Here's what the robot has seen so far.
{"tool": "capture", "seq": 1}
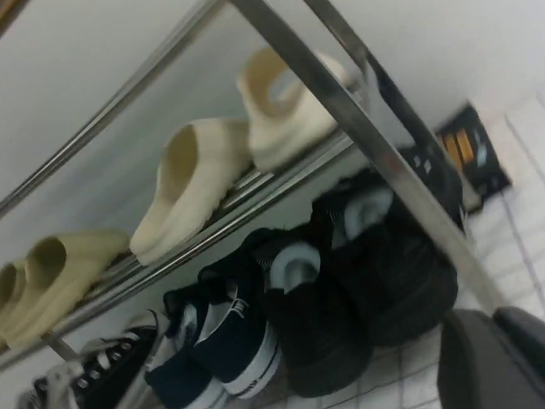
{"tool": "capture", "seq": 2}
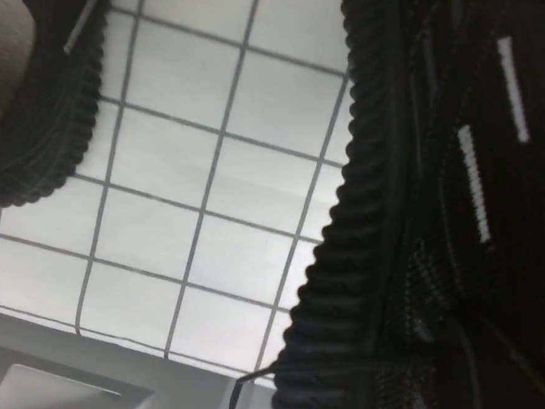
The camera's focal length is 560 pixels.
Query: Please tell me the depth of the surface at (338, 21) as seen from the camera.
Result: 24.4cm.
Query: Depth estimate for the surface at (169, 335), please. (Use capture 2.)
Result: 29.1cm.
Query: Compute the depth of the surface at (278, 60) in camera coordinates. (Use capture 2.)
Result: 25.0cm.
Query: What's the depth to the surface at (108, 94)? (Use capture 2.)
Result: 25.7cm.
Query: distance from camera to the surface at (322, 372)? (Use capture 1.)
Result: 50.0cm.
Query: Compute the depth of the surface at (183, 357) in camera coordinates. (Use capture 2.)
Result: 29.5cm.
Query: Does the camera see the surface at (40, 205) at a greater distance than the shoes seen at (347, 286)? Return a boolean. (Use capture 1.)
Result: True
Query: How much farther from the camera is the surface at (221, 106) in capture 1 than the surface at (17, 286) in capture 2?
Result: 49.0cm.
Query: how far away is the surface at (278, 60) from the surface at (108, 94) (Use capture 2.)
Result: 7.9cm.
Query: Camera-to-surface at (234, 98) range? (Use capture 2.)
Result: 25.5cm.
